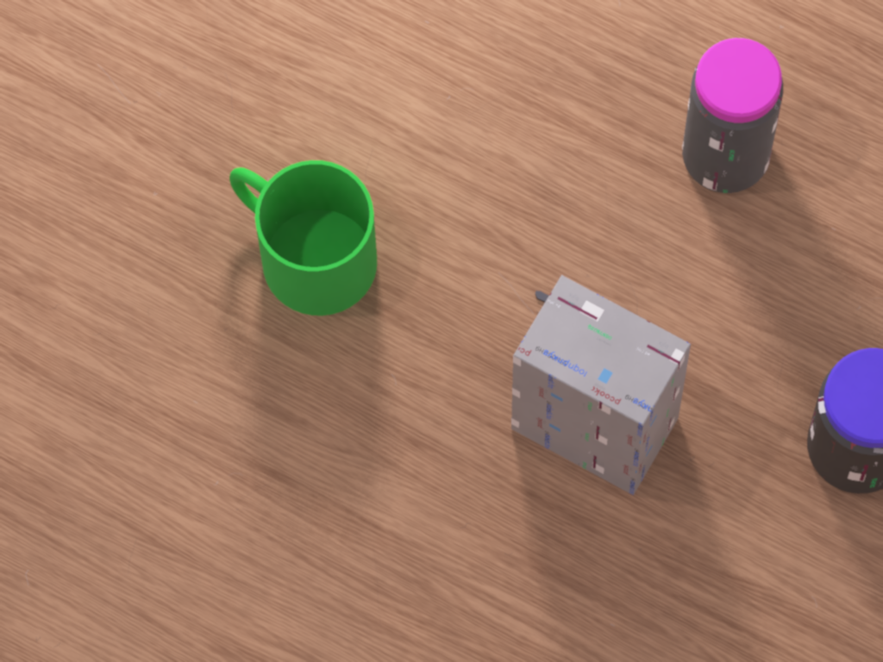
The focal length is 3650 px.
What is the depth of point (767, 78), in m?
2.565
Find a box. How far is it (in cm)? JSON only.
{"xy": [598, 384], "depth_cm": 247.3}
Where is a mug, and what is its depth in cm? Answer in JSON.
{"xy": [312, 234], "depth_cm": 268.5}
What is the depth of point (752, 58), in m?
2.570
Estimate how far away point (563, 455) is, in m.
2.626
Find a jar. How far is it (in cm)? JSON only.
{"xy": [732, 115], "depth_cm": 255.8}
